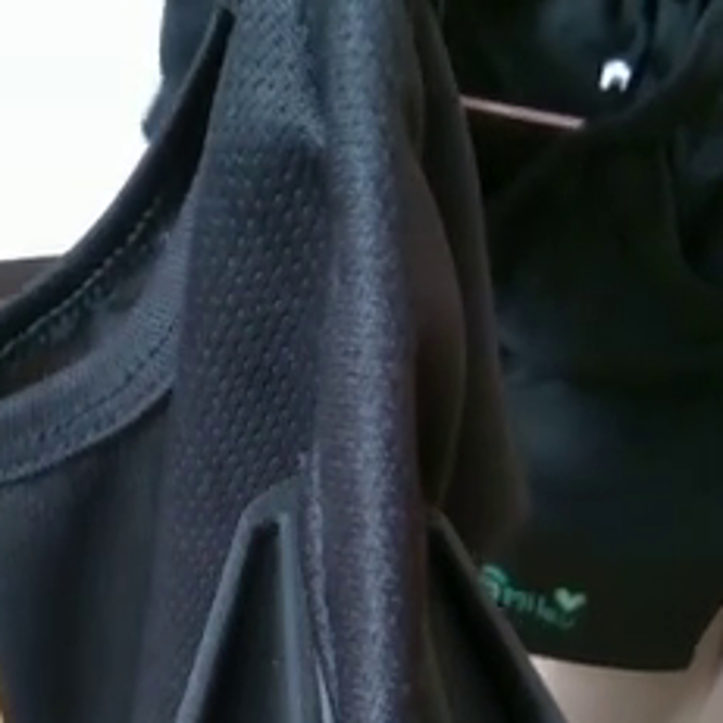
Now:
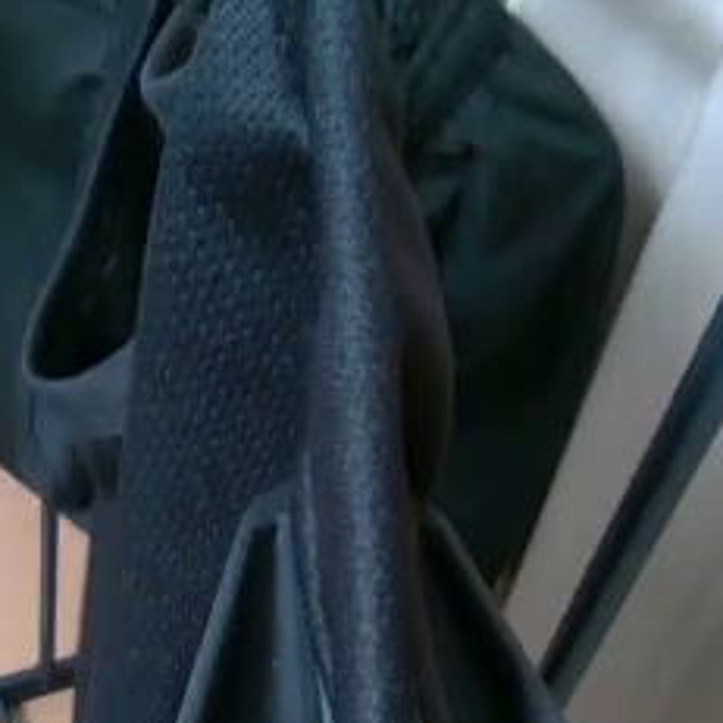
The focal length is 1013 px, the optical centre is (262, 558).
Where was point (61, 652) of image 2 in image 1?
hidden
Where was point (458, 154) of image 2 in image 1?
out of view
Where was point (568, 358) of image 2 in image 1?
out of view
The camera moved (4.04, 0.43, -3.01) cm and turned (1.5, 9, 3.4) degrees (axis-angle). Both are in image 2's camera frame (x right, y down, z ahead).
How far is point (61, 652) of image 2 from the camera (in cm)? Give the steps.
Same point in image 1: hidden, so can't triangulate
Depth by eye ≈ 150.6 cm
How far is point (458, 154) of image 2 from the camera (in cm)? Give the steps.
Same point in image 1: out of view, so can't triangulate
Depth by eye ≈ 54.4 cm
